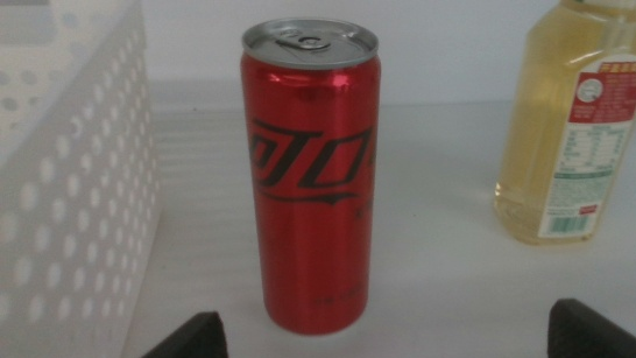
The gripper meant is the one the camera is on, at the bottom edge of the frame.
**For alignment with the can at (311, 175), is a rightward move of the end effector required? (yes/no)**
No

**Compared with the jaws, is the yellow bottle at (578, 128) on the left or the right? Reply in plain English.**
Hmm, right.

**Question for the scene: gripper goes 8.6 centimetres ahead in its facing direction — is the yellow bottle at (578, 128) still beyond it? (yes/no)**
Yes

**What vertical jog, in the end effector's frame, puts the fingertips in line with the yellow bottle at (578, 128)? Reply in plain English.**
Offset is 1.0 centimetres up.

